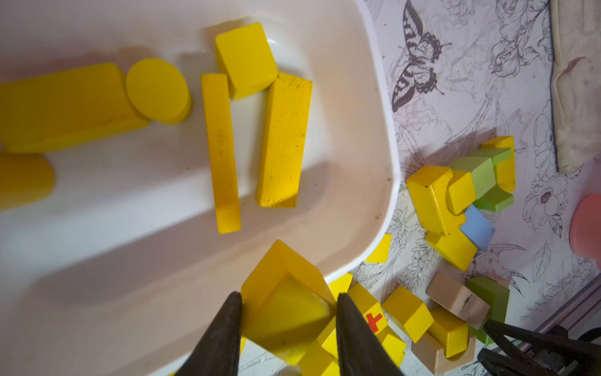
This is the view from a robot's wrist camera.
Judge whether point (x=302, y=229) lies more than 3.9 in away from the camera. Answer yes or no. yes
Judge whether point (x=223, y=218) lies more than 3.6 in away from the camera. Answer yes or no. yes
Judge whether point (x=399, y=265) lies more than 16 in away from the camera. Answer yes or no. no
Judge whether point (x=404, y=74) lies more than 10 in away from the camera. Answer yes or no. no
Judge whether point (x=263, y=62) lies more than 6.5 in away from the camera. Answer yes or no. no
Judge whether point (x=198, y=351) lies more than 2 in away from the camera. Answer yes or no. yes
